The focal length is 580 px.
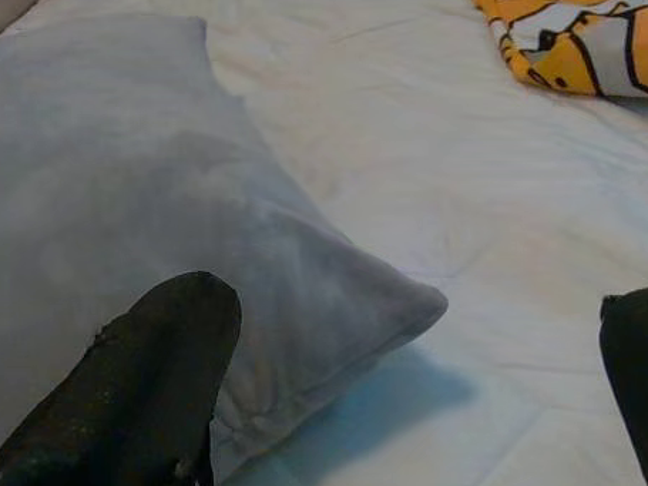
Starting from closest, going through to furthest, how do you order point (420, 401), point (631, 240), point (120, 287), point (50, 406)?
point (50, 406)
point (120, 287)
point (420, 401)
point (631, 240)

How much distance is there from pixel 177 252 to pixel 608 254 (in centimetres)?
25.1

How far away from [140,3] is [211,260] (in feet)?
2.68

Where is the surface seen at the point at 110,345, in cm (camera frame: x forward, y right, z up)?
(7.6, -2.7, -1.3)

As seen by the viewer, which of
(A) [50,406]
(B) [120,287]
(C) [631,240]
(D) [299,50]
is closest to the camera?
(A) [50,406]

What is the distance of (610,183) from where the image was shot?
37.9 cm

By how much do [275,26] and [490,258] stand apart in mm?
490

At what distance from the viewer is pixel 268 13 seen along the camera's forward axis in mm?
766

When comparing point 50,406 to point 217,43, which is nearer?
point 50,406

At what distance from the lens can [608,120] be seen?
0.43m

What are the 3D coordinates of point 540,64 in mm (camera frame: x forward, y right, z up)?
(476, 179, 148)

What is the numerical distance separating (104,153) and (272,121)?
314 millimetres

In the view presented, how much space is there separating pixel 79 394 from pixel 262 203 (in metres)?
0.18

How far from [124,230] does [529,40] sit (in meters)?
0.43

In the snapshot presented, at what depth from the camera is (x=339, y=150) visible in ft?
1.59

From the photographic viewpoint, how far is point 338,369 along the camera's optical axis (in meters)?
0.24

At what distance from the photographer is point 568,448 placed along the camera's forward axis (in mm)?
257

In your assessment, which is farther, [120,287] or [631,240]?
[631,240]

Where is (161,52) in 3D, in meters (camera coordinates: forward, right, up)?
(0.374, -0.100, 0.117)

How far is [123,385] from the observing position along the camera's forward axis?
0.07 metres

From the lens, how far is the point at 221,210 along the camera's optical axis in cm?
23.0

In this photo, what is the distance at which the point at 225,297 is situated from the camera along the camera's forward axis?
10.2cm

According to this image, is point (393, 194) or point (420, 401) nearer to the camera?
point (420, 401)
